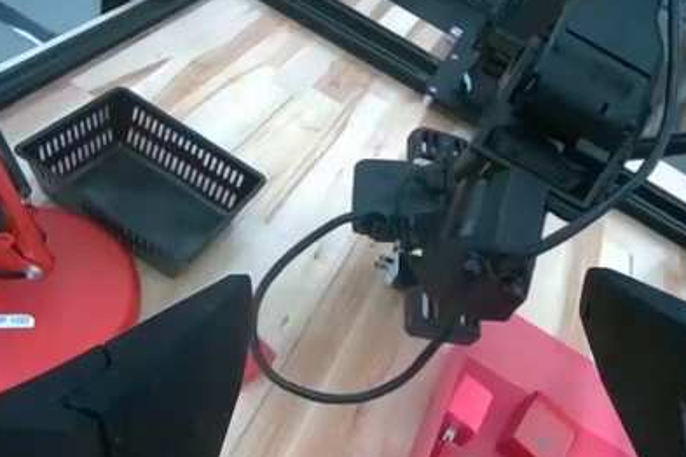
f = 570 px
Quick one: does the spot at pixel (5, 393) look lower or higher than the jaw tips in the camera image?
lower
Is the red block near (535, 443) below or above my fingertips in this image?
below
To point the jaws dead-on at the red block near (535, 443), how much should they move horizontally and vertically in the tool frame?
11.4 cm right, 27.2 cm down
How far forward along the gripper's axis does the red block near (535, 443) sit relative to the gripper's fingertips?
approx. 25.0 cm
